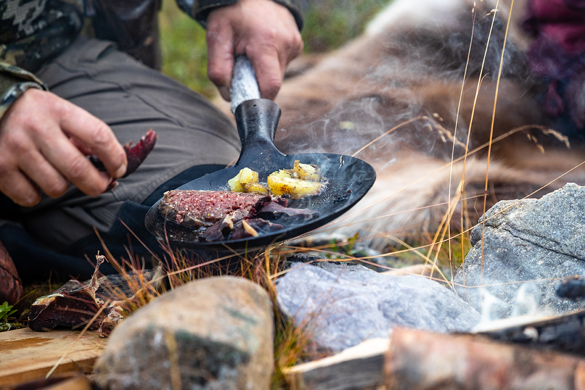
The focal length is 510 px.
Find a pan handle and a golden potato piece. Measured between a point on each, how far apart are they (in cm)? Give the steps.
Pan handle: pixel (254, 117), depth: about 59.6 cm
Golden potato piece: pixel (293, 186), depth: about 52.8 cm
Gap in the image plane: about 9.5 cm
Depth gap = 59.6 - 52.8 = 6.8 cm
Distance = sqrt(gap in the image plane^2 + depth gap^2) = sqrt(9.5^2 + 6.8^2) = 11.7 cm
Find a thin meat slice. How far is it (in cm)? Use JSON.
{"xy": [207, 206], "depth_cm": 50.1}
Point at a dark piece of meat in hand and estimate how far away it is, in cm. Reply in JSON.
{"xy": [132, 155], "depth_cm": 56.1}
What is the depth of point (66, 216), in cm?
70.5
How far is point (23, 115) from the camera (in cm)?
52.6
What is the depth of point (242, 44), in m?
0.72
